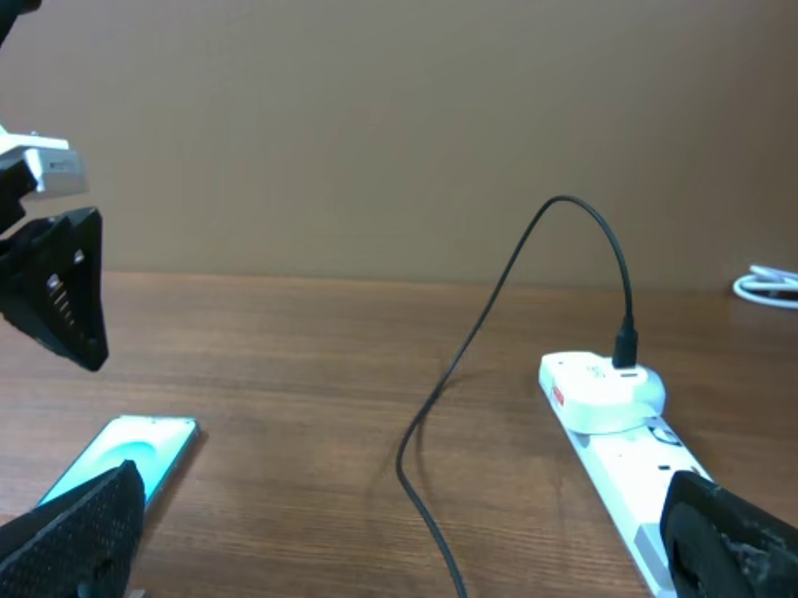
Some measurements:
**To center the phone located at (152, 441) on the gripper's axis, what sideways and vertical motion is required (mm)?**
The alignment correction needed for the phone located at (152, 441) in the tool frame is 176 mm to the left and 174 mm down.

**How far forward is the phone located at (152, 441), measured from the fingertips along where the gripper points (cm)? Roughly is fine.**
Along where the gripper points, the separation between its tips and the phone located at (152, 441) is 23 cm.

